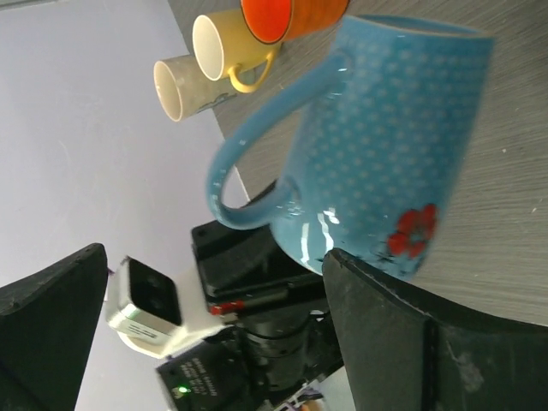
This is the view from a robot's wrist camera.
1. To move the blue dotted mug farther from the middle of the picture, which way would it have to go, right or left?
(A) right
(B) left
A
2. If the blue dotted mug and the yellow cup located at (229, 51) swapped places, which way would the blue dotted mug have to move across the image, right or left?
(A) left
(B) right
A
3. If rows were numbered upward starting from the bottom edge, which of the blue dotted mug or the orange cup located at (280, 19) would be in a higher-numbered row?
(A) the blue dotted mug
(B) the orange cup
B
